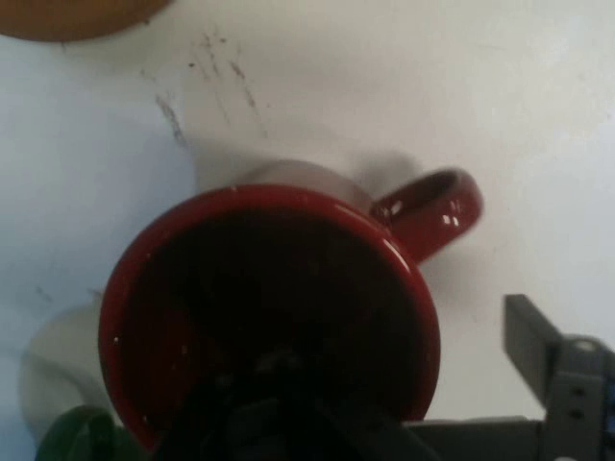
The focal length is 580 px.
**I want to know how far the spot at (58, 438) is from the camera. (Unit: cm) No need to be exact. Answer in JSON.**
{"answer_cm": 22}

**How far away from the viewer does the spot at (57, 268) sit? (Unit: cm) No need to be exact. Answer in JSON.**
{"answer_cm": 26}

**please estimate depth for the spot at (112, 61)
(Unit: cm) No need to be exact. Answer in JSON.**
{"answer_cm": 24}

**What distance separates the spot at (19, 133) from the camera? (Unit: cm) No need to be exact. Answer in JSON.**
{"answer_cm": 25}

**From the camera, how far is the spot at (413, 168)? (Unit: cm) No need to be exact. Answer in JSON.**
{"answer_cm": 24}

**camera to the spot at (519, 262) distance pls
(Unit: cm) No need to be exact. Answer in JSON.**
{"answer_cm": 25}

